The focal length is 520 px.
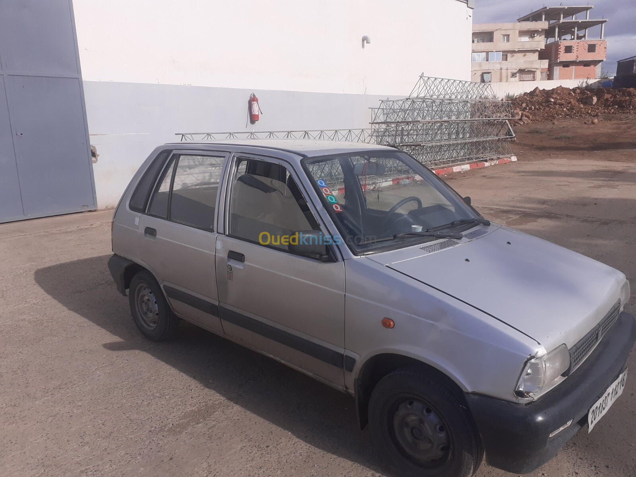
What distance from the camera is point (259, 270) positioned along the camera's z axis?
10.6 feet

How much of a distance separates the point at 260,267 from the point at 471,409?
149 centimetres

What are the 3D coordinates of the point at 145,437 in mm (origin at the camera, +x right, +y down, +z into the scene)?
(-1036, 1196, 3141)

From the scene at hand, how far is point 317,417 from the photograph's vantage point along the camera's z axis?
333 cm

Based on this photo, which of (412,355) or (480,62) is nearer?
(412,355)

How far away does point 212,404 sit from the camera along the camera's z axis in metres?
3.49

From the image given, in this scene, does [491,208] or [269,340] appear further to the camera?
[491,208]

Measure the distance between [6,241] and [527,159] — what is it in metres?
16.4

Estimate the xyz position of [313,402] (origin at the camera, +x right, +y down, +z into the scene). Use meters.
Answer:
(-0.03, 1.10, 3.51)

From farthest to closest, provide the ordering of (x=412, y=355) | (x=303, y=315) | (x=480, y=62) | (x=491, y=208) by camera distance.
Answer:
(x=480, y=62) → (x=491, y=208) → (x=303, y=315) → (x=412, y=355)

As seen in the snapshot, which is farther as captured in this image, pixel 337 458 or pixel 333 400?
pixel 333 400

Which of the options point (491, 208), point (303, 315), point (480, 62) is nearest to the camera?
point (303, 315)

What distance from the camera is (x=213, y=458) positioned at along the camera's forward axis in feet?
9.62

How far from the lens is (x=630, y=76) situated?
34.0 m

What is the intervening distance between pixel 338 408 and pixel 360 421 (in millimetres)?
576

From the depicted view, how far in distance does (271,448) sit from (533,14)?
256 feet

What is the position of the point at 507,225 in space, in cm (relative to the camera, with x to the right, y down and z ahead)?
(302, -21, 834)

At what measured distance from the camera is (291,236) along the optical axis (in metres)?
2.97

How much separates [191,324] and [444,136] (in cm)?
1362

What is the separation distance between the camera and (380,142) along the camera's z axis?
15297 millimetres

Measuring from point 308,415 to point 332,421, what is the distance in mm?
161

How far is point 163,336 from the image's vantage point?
4.30 m

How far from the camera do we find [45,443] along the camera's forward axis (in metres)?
3.10
